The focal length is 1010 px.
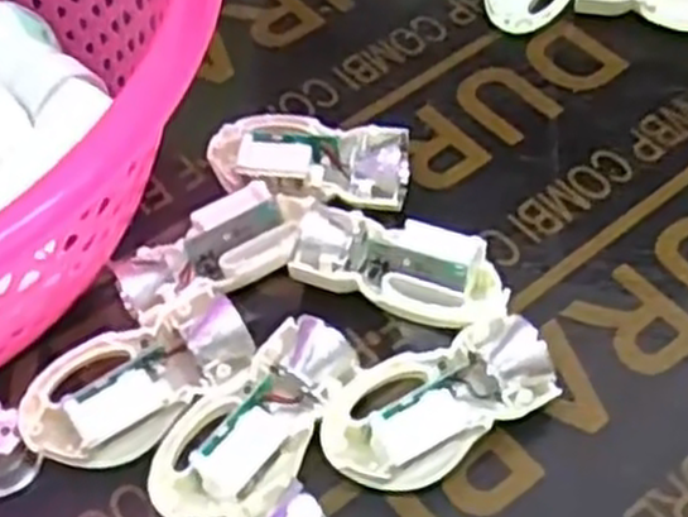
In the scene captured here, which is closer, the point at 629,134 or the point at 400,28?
the point at 629,134

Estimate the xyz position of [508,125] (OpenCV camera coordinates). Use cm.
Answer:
(5.9, -4.8, 36.2)

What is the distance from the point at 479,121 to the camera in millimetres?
364

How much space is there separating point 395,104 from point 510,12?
0.060 meters

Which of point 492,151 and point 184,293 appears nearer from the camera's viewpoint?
point 184,293

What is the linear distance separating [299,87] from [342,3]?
0.051 meters

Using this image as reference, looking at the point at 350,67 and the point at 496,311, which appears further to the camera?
the point at 350,67

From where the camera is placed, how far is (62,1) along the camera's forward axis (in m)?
0.383

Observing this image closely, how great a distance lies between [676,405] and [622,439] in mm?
20

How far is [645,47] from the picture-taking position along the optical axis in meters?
0.382

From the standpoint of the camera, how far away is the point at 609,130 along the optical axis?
357 millimetres

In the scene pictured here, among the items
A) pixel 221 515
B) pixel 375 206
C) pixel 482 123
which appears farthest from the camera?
pixel 482 123

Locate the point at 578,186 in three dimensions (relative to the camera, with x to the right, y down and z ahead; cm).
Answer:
(8.1, -2.5, 34.3)

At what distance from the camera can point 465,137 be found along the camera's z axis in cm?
36.0

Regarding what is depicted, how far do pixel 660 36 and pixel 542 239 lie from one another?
0.111m

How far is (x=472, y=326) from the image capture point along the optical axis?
290 mm

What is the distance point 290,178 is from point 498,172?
7.4 cm

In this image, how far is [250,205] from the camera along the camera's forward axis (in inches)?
12.64

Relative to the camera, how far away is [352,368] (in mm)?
290

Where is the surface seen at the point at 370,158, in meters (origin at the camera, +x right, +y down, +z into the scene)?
(0.009, -0.033, 0.334)

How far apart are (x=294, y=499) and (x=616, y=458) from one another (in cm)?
9.3

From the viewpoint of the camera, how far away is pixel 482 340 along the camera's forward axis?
0.947ft

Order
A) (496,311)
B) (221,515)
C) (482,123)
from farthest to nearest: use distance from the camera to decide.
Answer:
(482,123) > (496,311) > (221,515)
